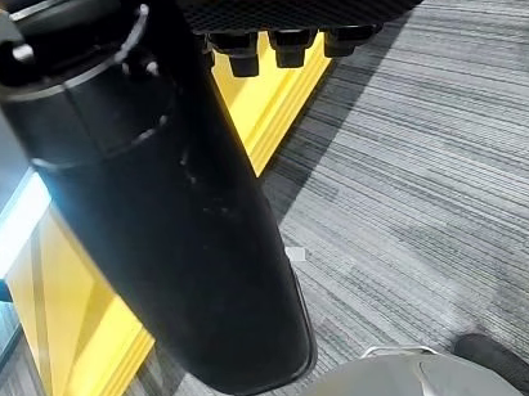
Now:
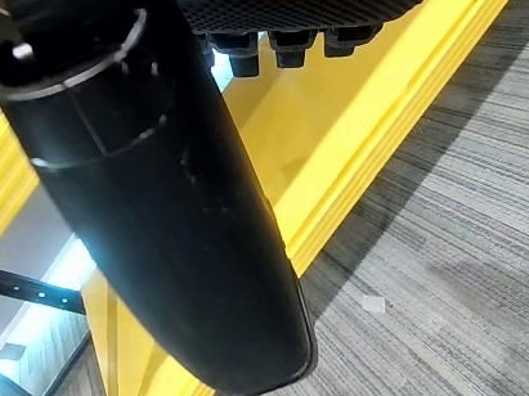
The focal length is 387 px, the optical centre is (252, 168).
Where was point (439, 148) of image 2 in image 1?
[347, 105]
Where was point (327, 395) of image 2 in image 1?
hidden
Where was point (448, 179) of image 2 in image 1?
[355, 133]
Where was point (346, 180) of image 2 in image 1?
[253, 137]
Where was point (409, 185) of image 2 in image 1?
[323, 142]
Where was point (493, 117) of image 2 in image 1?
[391, 72]
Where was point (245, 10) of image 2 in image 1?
on the gripper
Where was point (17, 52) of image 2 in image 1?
on the gripper
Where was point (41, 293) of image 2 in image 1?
out of view
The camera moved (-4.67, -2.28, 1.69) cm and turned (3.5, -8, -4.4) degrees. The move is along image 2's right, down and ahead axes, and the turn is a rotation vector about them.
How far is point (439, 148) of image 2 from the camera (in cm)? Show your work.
In image 1: (347, 105)
Lens distortion: small
With the camera's turn undone = (347, 105) rotated by (-3.5, 8, 4.4) degrees = (410, 137)
Shift in x = 410 - 439 = -29 px
Pixels from centre = 410 - 252 = 158 px
Depth = (focal length * move right - pixels from centre * move ahead) / shift = (387 * (-4.67) - 158 * 1.69) / (-29) = (-1807.29 - 267.02) / (-29) = -2074.31 / (-29) = 71.5 cm
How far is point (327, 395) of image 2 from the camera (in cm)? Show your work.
In image 1: hidden, so can't triangulate
Estimated depth: about 64.9 cm
